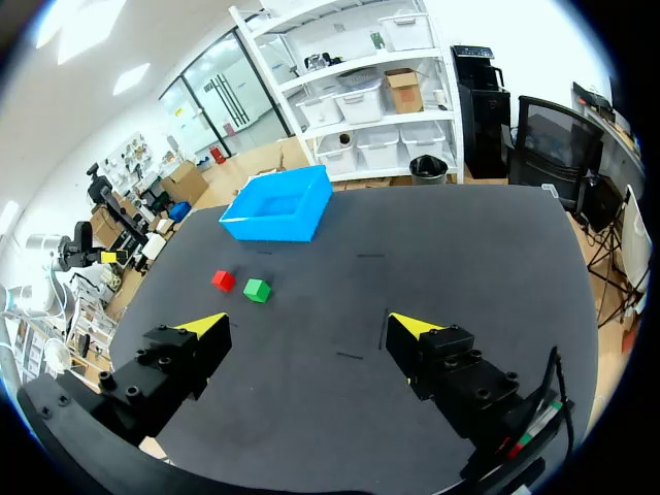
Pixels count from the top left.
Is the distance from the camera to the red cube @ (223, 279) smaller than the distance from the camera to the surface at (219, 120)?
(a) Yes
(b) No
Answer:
a
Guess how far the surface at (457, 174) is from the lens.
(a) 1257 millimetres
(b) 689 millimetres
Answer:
a
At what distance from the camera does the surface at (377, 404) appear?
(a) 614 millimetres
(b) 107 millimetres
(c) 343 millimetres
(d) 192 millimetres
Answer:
d
